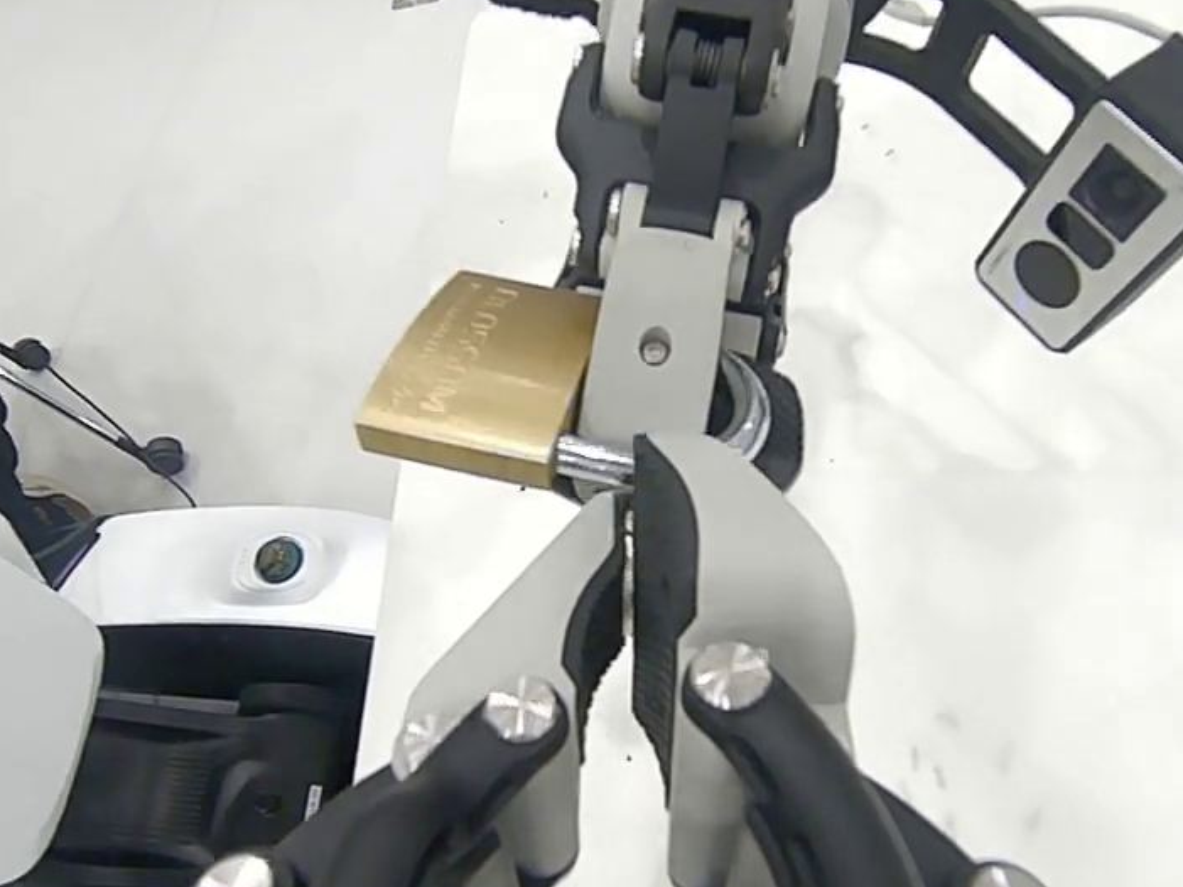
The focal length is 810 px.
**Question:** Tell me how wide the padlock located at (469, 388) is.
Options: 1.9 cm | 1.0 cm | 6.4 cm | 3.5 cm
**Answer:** 3.5 cm

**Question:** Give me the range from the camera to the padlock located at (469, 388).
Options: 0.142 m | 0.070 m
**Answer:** 0.142 m

